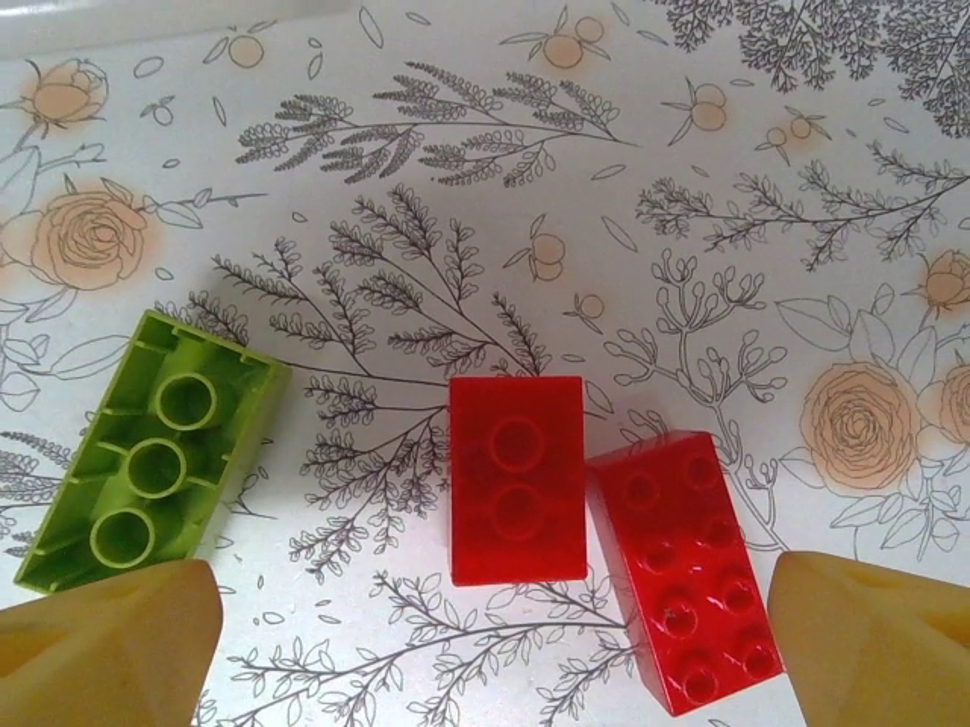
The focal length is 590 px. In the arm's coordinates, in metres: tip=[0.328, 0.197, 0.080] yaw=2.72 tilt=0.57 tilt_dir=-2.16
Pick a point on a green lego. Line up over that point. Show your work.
Green lego: at (153, 446)
Going straight down, the gripper lands at: (475, 542)
Error right in the picture ≈ -0.072 m
Error up in the picture ≈ 0.024 m
Picture right, in the arm's axes = (cos(yaw), sin(yaw)) = (cos(2.72), sin(2.72)) = (-0.912, 0.409)
Picture up, in the arm's axes = (-sin(yaw), cos(yaw)) = (-0.409, -0.912)
Move = error right · picture right + error up · picture up = -0.072 · (-0.912, 0.409) + 0.024 · (-0.409, -0.912) = (0.056, -0.051) m
Target = tip + move = (0.328, 0.197) + (0.056, -0.051) = (0.384, 0.146) m
Length of the move = √(0.056² + (-0.051)²) = 0.076 m
Lined up before the move (within 0.02 m)? 0.076 ≥ 0.02, so no
